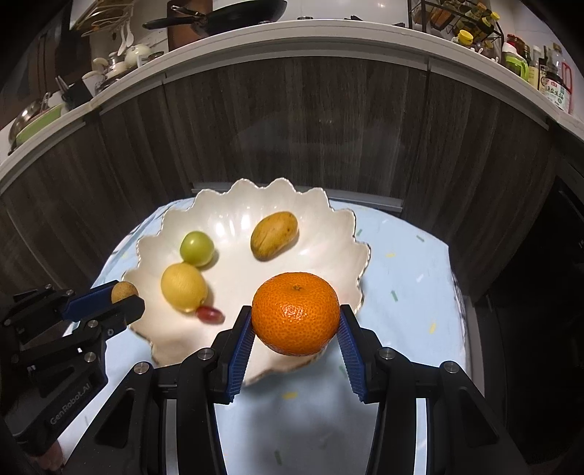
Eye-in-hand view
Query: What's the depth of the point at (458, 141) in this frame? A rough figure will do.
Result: approx. 34 cm
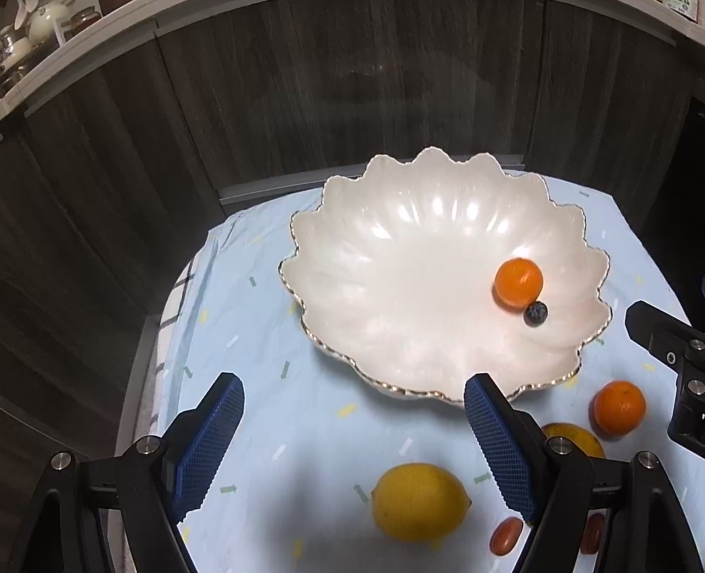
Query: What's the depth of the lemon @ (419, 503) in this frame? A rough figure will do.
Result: approx. 16 cm
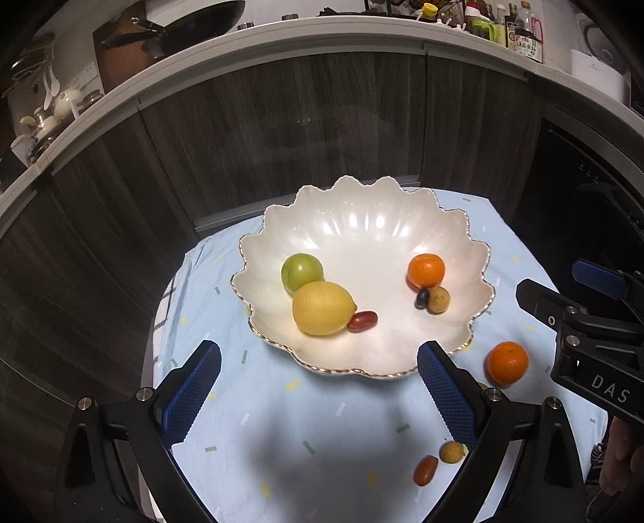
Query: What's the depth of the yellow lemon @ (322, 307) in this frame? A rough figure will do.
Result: approx. 23 cm
